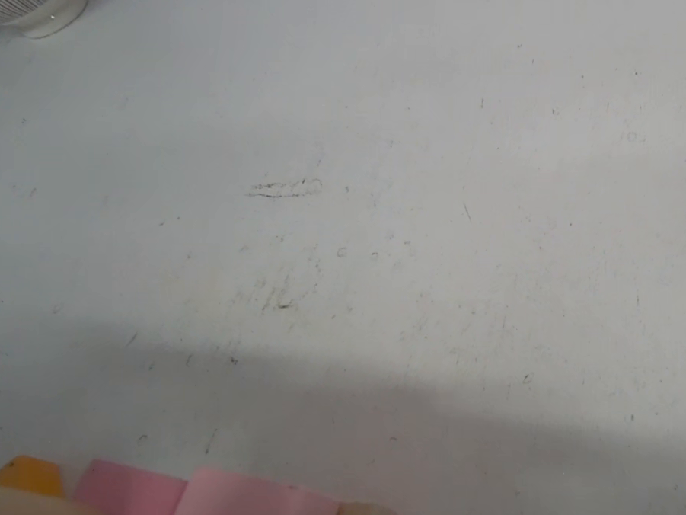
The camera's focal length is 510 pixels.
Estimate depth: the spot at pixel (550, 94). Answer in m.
0.218

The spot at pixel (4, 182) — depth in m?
0.373

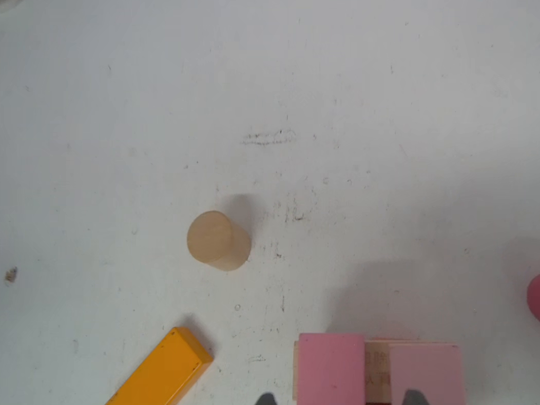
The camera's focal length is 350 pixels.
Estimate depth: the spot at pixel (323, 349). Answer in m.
0.142

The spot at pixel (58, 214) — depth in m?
0.286

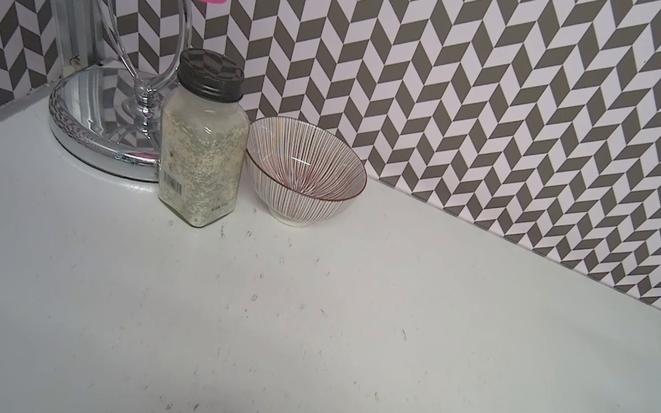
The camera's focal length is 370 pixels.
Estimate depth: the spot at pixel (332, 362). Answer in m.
0.268

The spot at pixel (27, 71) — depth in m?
0.438

